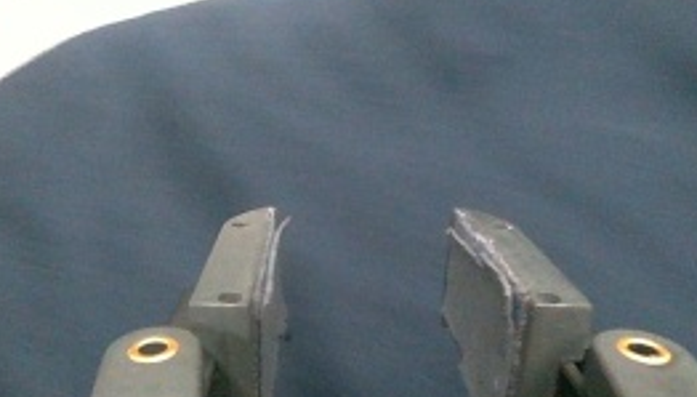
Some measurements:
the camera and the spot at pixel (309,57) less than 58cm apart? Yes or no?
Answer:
Yes
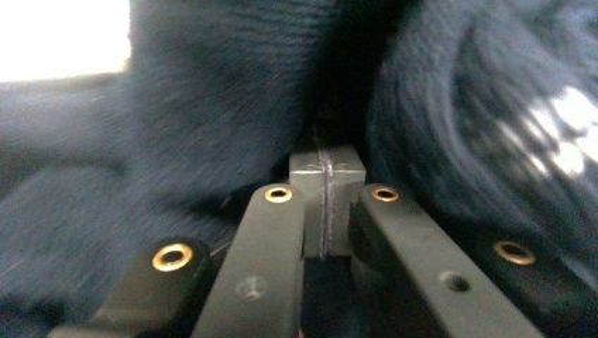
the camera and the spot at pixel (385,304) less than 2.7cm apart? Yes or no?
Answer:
No
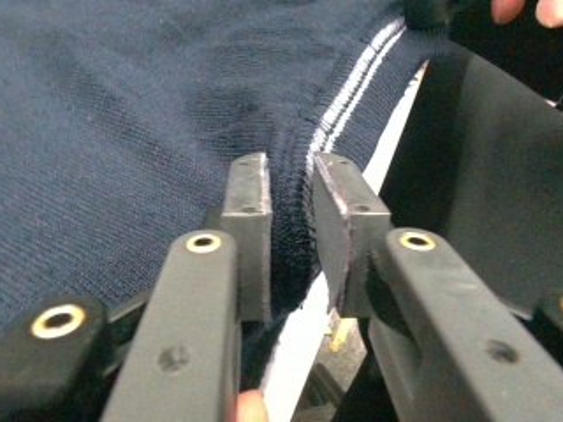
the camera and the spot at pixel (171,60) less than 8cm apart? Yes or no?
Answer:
No
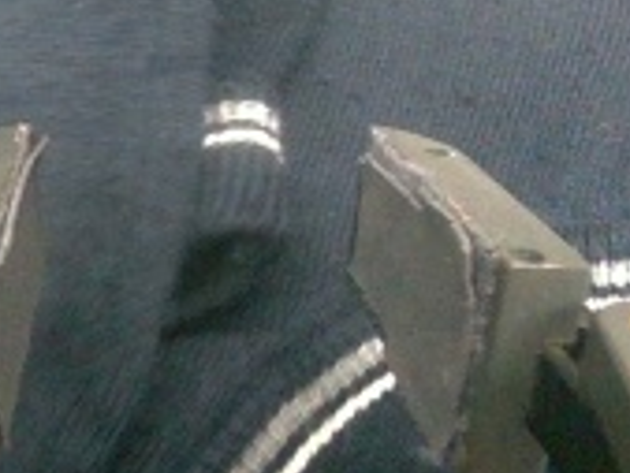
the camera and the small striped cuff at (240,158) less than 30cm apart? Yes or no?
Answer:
Yes
